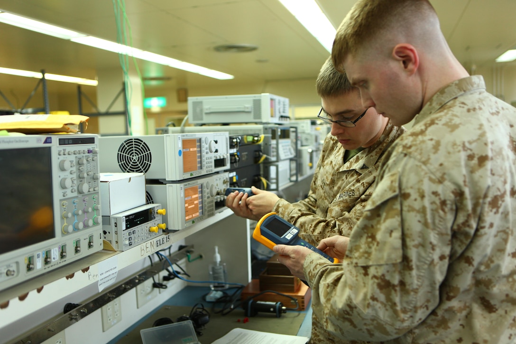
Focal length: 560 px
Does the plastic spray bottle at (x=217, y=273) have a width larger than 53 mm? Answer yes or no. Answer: yes
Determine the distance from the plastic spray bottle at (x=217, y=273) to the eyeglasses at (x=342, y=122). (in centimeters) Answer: 100.4 cm or so.
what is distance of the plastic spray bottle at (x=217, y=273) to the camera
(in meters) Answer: Somewhere near 2.210 m.
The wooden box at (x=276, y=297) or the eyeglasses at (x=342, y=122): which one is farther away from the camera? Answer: The wooden box, by depth.
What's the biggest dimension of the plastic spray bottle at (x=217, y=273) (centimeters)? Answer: That's around 17.3 cm.
